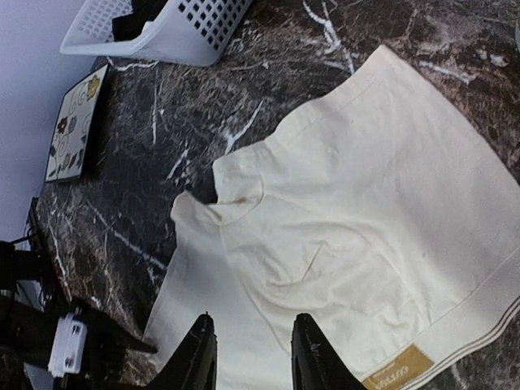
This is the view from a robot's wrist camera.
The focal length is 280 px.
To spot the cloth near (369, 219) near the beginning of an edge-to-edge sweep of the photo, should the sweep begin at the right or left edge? right
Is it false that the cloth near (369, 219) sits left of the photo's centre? yes
